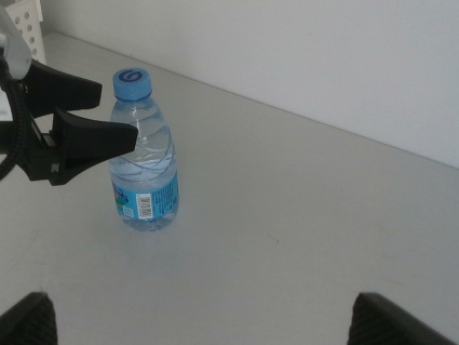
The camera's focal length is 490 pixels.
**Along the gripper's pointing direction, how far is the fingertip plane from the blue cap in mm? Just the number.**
303

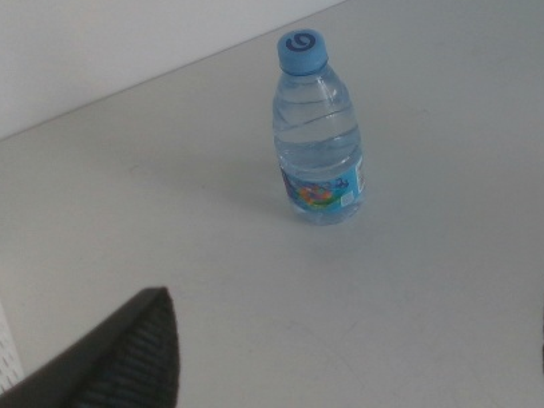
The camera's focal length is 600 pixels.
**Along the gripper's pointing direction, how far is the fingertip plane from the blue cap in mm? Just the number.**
287

